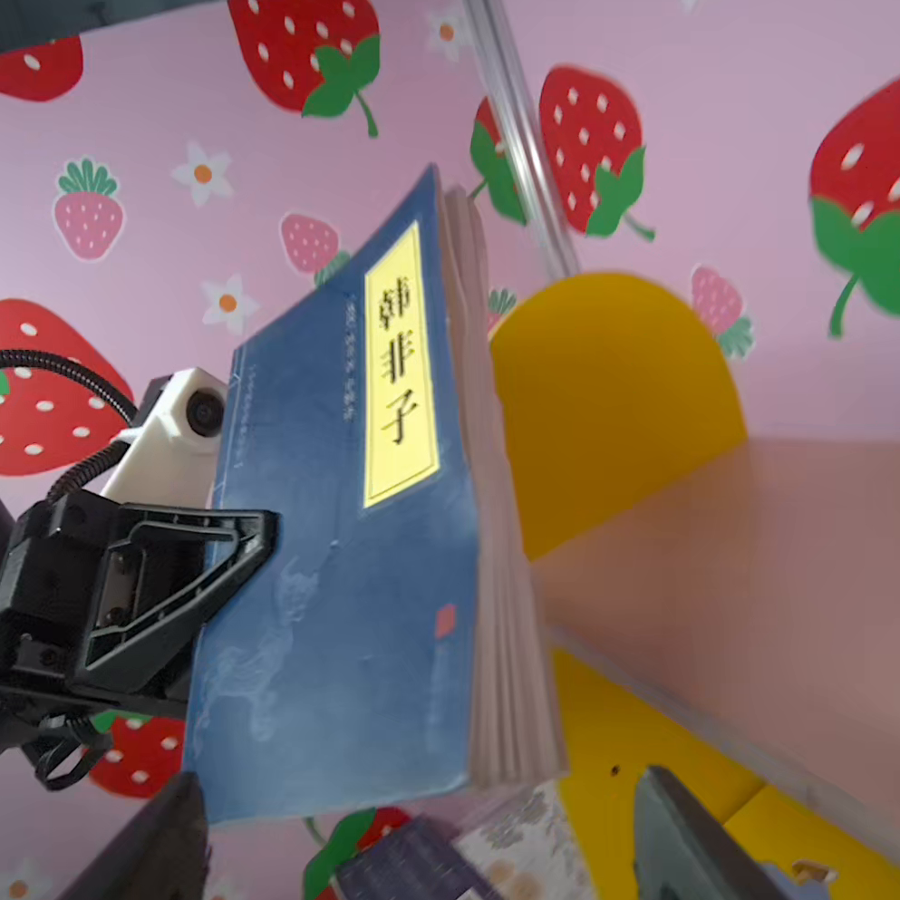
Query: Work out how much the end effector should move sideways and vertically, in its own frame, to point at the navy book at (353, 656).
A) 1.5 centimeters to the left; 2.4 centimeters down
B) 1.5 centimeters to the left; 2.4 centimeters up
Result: A
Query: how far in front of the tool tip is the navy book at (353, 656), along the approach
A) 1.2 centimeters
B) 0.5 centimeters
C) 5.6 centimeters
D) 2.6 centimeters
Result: C
